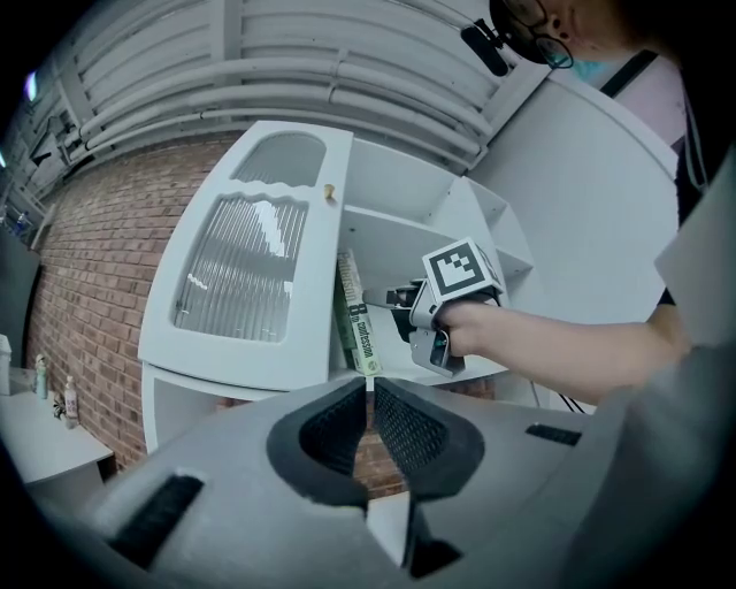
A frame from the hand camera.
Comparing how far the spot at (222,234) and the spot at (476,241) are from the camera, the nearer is the spot at (222,234).
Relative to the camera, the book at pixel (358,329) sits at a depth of 30.6 centimetres.
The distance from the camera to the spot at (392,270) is 56.0 centimetres.
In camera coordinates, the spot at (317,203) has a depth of 28.5 centimetres.
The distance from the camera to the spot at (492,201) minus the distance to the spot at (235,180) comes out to 32.8 centimetres.
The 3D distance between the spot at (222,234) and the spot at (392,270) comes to 46.2 centimetres.
